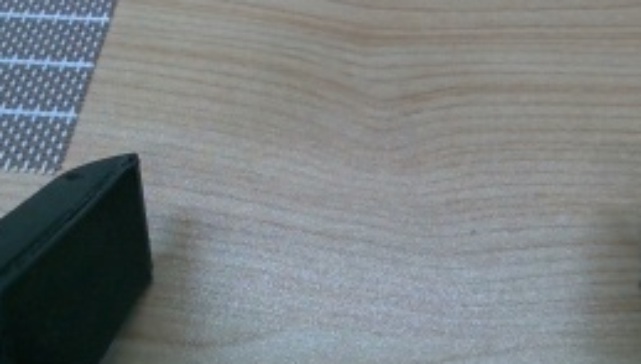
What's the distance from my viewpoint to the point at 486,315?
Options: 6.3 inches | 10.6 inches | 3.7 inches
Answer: 3.7 inches
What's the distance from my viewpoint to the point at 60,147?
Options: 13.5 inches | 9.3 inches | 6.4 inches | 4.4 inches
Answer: 4.4 inches
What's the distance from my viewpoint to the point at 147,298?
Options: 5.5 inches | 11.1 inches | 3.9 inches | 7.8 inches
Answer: 3.9 inches
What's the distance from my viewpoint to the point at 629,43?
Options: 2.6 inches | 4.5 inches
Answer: 4.5 inches
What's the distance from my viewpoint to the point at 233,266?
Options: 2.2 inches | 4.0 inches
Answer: 4.0 inches
